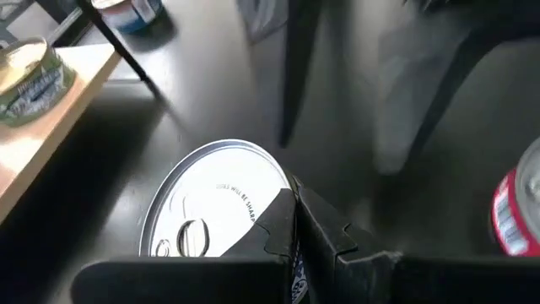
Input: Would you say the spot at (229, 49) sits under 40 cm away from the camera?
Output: Yes
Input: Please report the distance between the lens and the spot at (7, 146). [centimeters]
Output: 24 cm
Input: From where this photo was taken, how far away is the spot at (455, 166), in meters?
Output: 0.17 m
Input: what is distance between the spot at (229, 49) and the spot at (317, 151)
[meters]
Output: 0.17 m
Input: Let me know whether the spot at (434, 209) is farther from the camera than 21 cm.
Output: No
